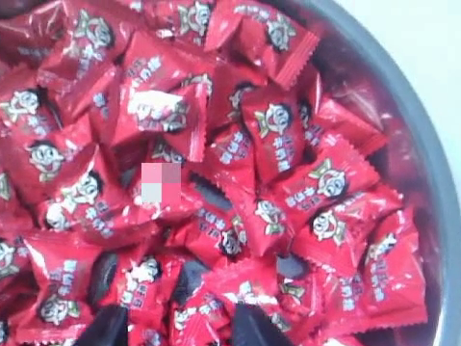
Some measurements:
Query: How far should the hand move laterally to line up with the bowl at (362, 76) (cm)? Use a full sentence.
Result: Seen from the wrist camera, the bowl at (362, 76) is offset from the fingertips by 7.1 cm right.
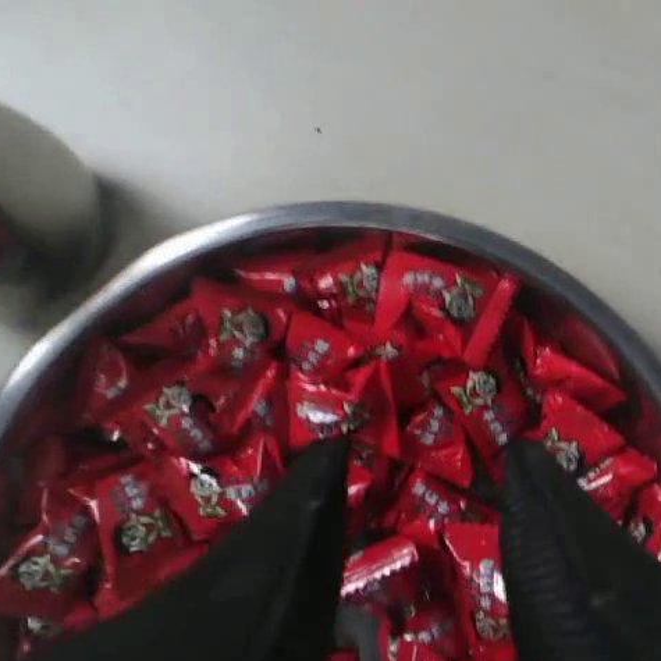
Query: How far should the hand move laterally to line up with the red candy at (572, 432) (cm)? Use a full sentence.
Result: Seen from the wrist camera, the red candy at (572, 432) is offset from the fingertips by 4.6 cm right.
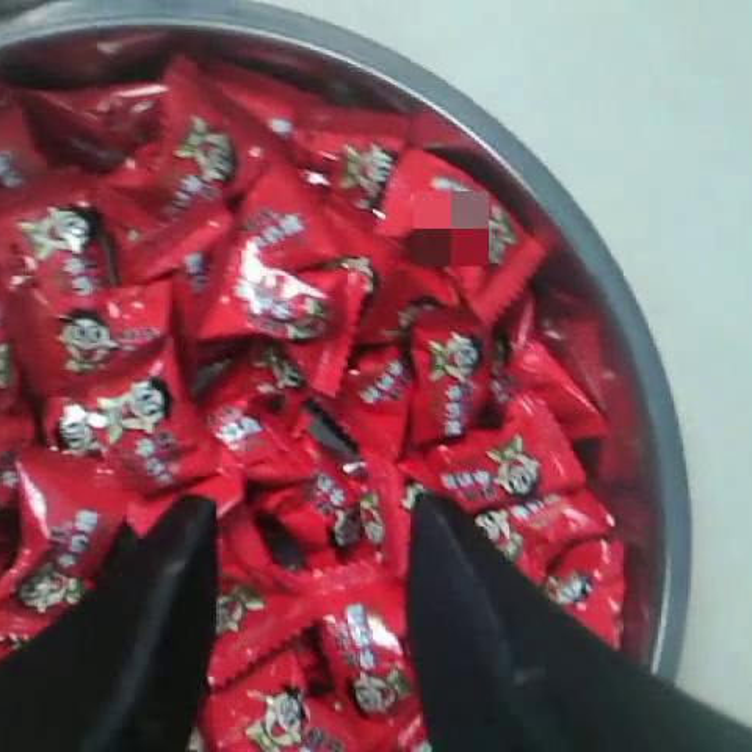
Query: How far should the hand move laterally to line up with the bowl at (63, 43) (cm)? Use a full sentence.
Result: Seen from the wrist camera, the bowl at (63, 43) is offset from the fingertips by 5.5 cm left.
